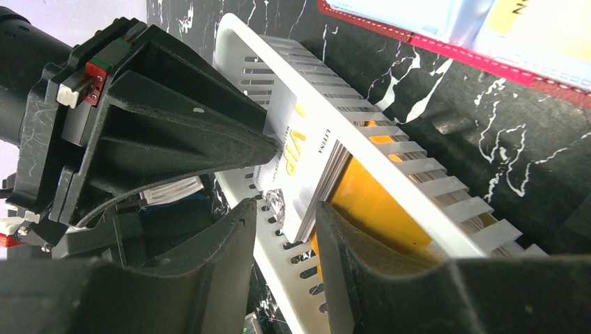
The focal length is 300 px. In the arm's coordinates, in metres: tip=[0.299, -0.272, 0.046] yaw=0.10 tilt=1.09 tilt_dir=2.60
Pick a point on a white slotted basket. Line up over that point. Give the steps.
White slotted basket: pixel (294, 69)
Where the gripper would land: (300, 201)
Offset right in the picture: about 0.020 m
Offset up in the picture: about 0.064 m
Picture right, in the arm's axes = (cos(yaw), sin(yaw)) = (cos(0.10), sin(0.10)) = (0.995, 0.100)
Picture up, in the arm's axes = (-sin(yaw), cos(yaw)) = (-0.100, 0.995)
Move = offset right * picture right + offset up * picture up = 0.020 * (0.995, 0.100) + 0.064 * (-0.100, 0.995) = (0.014, 0.066) m
New position = tip + move = (0.299, -0.272) + (0.014, 0.066) = (0.313, -0.206) m
Length of the move = sqrt(0.014^2 + 0.066^2) = 0.067 m
Lined up already (within 0.02 m)? 0.067 >= 0.02, so no
